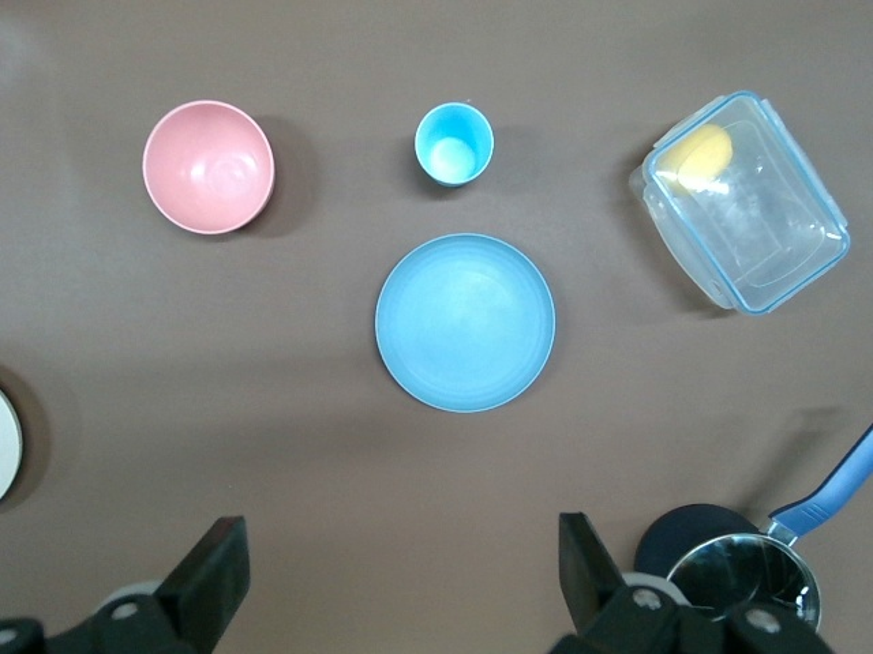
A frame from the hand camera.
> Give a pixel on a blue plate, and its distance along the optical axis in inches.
(464, 323), 24 inches
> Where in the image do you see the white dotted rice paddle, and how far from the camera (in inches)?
No white dotted rice paddle in view, so I can't say.
